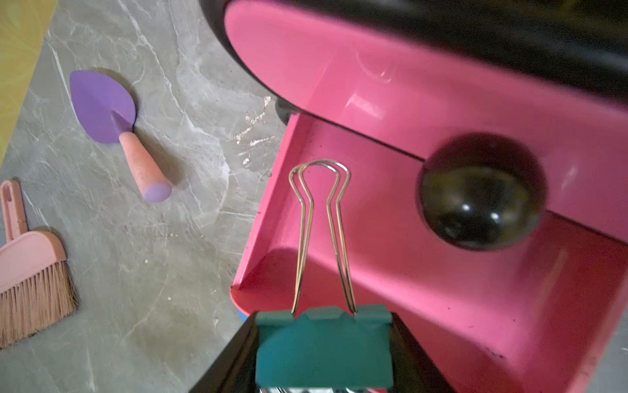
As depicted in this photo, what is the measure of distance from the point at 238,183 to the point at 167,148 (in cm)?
10.3

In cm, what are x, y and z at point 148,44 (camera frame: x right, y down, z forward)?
(-22.2, -18.4, 28.5)

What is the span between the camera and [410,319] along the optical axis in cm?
15.7

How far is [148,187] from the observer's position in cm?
21.9

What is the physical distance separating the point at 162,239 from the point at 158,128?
0.408 feet

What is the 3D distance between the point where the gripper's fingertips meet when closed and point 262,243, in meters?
0.069

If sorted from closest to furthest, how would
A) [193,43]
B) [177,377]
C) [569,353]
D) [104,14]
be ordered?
[569,353]
[177,377]
[193,43]
[104,14]

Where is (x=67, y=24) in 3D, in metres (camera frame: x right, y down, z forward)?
(-0.361, -0.230, 0.315)

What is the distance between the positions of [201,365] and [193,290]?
0.229ft

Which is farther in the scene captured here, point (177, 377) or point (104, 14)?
point (104, 14)

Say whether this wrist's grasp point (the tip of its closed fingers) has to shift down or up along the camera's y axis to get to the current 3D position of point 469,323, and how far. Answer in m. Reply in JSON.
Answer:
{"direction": "down", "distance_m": 0.029}

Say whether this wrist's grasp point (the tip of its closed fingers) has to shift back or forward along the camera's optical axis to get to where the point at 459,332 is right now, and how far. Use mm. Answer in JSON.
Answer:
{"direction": "forward", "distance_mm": 55}

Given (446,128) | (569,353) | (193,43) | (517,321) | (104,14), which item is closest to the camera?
(446,128)

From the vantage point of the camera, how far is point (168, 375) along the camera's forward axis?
232 mm

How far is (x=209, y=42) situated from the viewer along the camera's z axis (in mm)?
269

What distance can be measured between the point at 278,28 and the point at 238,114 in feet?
0.691

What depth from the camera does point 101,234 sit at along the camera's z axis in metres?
0.266

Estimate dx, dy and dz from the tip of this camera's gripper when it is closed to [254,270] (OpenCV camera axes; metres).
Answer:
(-0.045, -0.004, 0.055)

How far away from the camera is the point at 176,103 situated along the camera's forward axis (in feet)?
0.878

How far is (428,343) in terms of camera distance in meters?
0.148

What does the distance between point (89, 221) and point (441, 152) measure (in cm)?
38.3

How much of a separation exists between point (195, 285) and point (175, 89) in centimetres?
21.8

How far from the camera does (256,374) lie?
0.239 feet

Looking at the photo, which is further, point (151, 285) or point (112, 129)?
point (112, 129)

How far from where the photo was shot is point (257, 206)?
0.770ft

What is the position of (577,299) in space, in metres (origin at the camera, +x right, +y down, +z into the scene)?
(0.124, 0.046, 0.106)
